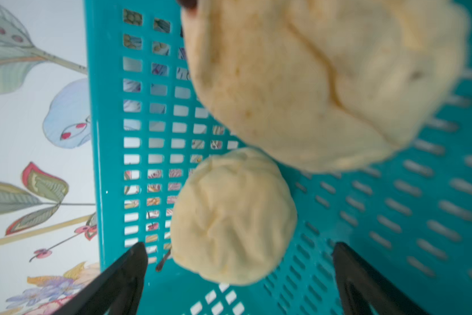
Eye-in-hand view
Give the vertical distance between the gripper's pointing direction and the cream pear at column 232, row 216 in the hand-mounted camera view. Report lengths in centimetres.

up: 2.4

How should I move, left or right, to get my gripper in line with the blue basket at column 108, row 101?

left

Give the along-axis distance from the fingertip plane to the blue basket at column 108, row 101. Report lengths in centimetres. Number only.

4.1

How far laterally do the gripper fingers have to travel to be aligned with the cream pear at column 232, row 216 in centimetres?

left: 0.4

Would the jaws have to travel up or down in the wrist-cam image to be aimed directly at the blue basket at column 108, row 101?

up

